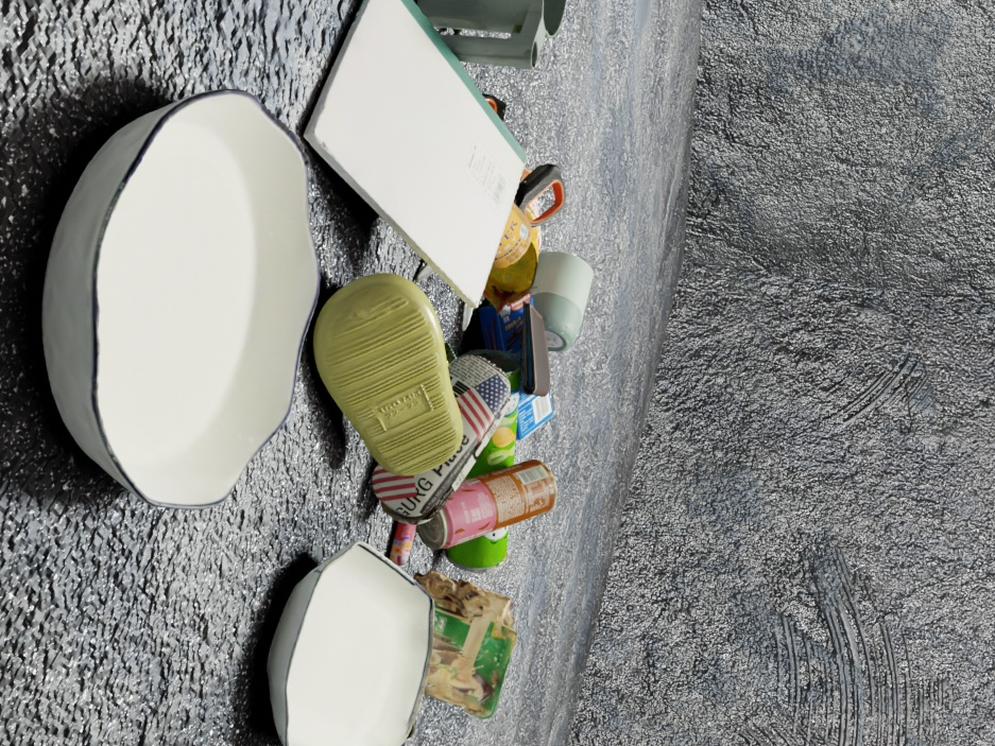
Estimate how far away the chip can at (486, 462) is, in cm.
105.3
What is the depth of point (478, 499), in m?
0.95
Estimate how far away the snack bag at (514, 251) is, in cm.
107.0
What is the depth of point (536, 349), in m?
1.04
